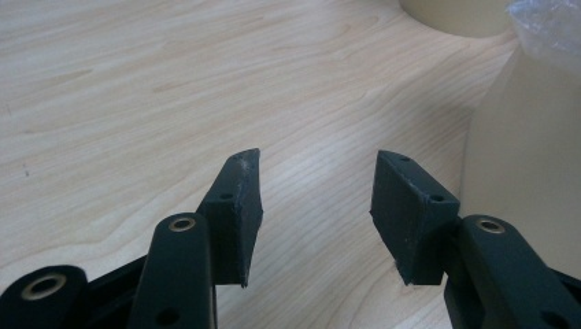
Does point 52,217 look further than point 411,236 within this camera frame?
Yes

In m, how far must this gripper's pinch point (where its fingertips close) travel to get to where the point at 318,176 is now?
0.088

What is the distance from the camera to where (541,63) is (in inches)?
5.11

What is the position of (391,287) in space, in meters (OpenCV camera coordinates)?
(0.055, 0.066, 0.161)

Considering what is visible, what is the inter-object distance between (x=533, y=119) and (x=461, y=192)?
0.070 metres

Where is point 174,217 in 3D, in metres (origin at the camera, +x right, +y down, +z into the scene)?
(-0.029, 0.013, 0.074)

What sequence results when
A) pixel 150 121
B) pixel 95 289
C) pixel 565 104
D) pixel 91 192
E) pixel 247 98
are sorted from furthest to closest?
pixel 247 98
pixel 150 121
pixel 91 192
pixel 565 104
pixel 95 289

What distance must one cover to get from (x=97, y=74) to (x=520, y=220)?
316mm

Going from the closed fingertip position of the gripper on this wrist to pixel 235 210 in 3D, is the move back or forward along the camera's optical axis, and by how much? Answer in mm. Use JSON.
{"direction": "back", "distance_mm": 38}

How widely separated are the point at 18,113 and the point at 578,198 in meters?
0.339

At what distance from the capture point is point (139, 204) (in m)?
0.180

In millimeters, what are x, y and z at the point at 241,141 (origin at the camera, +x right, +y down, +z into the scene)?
(-35, -17, 215)

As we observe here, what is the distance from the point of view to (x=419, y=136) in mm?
229

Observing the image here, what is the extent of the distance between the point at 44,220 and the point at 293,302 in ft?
0.493

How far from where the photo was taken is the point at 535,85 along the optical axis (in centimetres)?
14.2

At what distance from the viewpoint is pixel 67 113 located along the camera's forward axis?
222 mm

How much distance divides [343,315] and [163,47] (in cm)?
27.1

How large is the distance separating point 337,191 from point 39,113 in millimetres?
227

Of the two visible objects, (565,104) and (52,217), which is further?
(52,217)

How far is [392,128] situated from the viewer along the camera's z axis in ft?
0.764

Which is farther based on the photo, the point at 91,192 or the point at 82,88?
the point at 82,88

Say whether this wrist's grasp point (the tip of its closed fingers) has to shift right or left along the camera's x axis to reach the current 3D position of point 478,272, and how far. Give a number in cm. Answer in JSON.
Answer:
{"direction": "right", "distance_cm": 2.8}

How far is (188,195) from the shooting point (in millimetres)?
186

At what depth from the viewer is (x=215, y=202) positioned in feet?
0.246

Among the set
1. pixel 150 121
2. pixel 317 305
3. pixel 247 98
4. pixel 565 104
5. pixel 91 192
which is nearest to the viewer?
pixel 565 104

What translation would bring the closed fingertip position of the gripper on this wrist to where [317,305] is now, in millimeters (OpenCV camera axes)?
(4, 65, 40)

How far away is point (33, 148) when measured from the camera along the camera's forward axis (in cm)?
20.0
